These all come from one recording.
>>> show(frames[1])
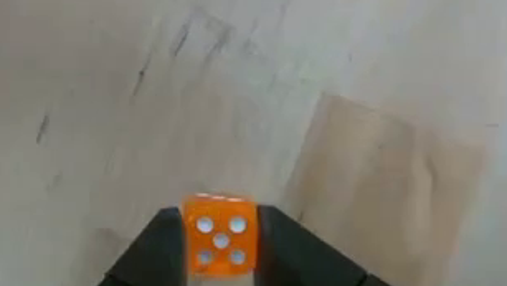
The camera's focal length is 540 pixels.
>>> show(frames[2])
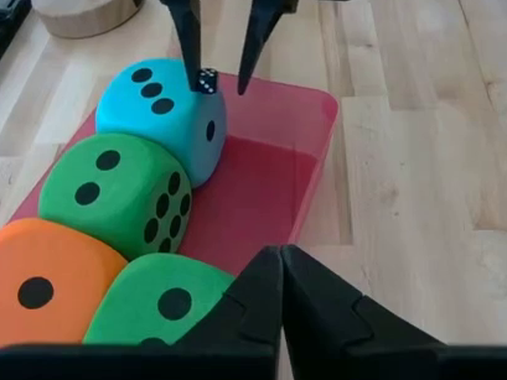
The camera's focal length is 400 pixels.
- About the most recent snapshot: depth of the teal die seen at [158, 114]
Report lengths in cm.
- 28.4cm.
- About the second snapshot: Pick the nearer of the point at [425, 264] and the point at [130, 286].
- The point at [130, 286].
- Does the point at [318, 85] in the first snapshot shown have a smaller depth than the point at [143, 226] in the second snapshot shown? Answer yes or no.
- Yes.
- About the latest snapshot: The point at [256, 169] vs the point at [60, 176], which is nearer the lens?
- The point at [60, 176].
